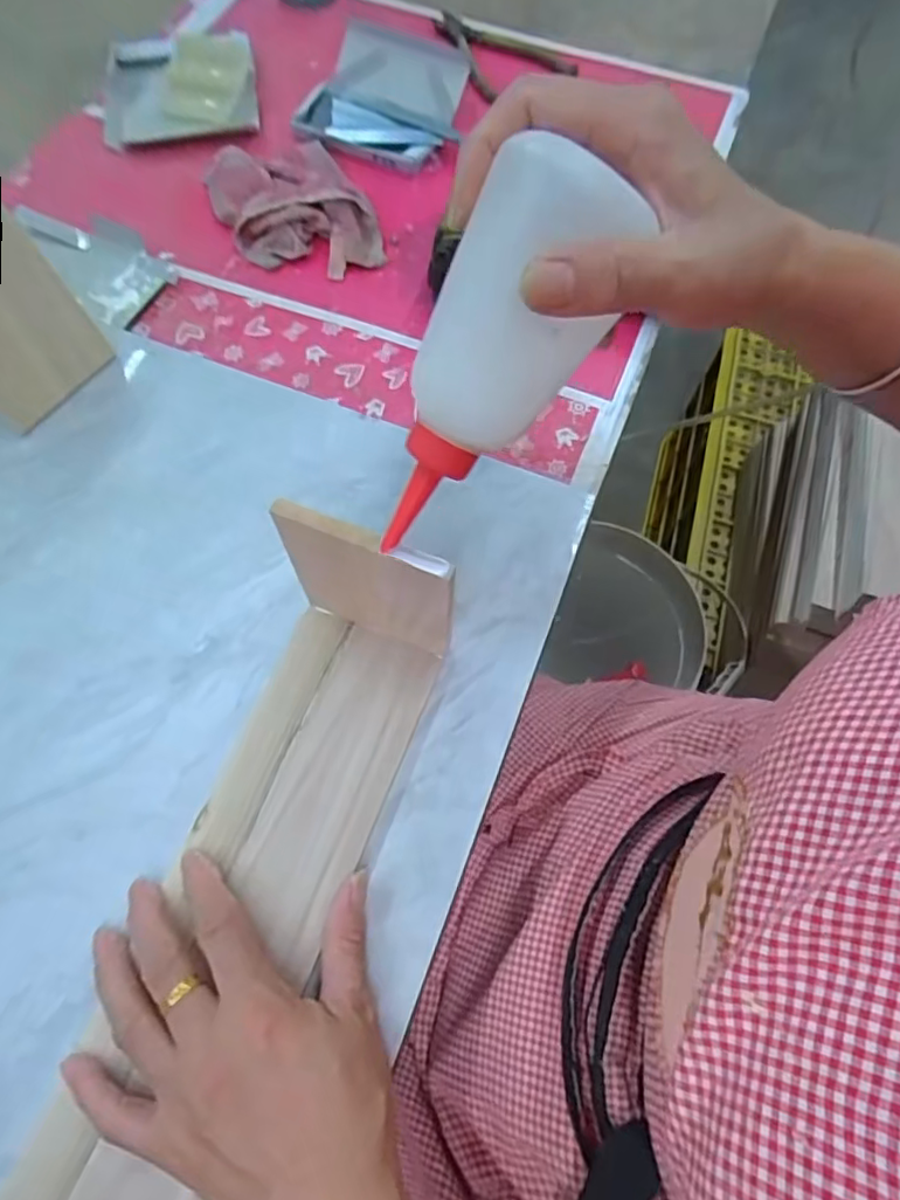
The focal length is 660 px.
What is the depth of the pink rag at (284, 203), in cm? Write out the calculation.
Edge pixels: (211, 209), (374, 209)
True size ≈ 13.5 cm
Size in pixels = 374 − 211 = 163 px
Distance from the camera = focal length × true size / size in pixels = 660 × 13.5 / 163 = 54.7 cm
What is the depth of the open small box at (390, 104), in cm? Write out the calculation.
Edge pixels: (309, 95), (458, 140)
True size ≈ 14.0 cm
Size in pixels = √((458 − 309)² + (140 − 95)²) = 156 px
Distance from the camera = focal length × true size / size in pixels = 660 × 14.0 / 156 = 59.2 cm
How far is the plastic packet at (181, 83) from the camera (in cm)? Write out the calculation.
Edge pixels: (104, 91), (257, 90)
True size ≈ 14.0 cm
Size in pixels = √((257 − 104)² + (91 − 90)²) = 153 px
Distance from the camera = focal length × true size / size in pixels = 660 × 14.0 / 153 = 60.4 cm
